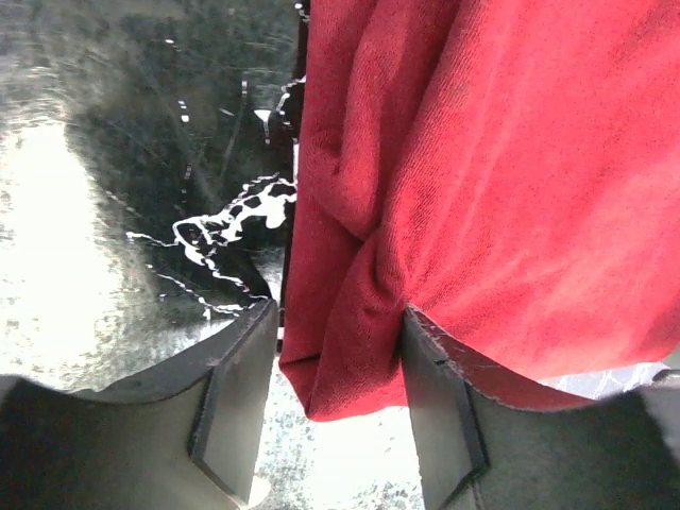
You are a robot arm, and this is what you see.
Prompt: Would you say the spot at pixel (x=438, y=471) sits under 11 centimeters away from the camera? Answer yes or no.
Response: yes

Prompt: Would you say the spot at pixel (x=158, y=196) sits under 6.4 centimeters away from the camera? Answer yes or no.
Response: no

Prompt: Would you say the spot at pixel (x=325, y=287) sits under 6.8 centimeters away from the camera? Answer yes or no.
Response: no

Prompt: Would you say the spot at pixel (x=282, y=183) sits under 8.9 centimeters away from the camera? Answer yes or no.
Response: no

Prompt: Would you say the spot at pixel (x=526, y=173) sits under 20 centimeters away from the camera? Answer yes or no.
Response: yes

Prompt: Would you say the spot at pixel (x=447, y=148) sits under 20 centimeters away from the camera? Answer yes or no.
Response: yes

